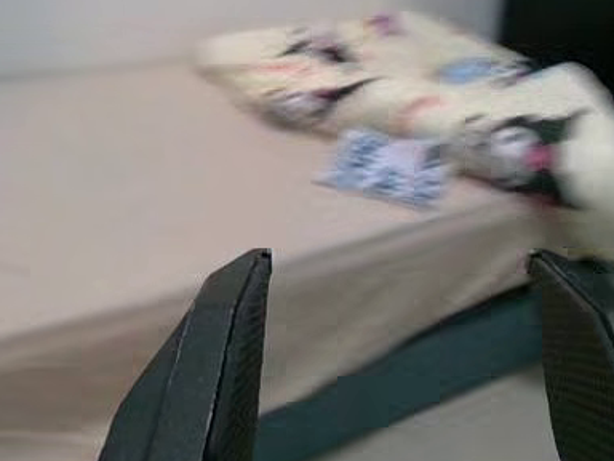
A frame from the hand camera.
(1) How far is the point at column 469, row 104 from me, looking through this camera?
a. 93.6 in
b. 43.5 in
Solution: b
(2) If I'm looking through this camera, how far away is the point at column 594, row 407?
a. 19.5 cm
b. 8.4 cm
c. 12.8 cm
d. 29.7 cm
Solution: b
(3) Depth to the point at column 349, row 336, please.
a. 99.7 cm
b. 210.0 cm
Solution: a
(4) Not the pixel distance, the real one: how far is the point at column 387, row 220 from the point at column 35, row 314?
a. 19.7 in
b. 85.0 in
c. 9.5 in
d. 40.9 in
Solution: a
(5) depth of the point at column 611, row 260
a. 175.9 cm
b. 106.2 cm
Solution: b
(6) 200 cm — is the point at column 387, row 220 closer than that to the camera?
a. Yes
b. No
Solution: a
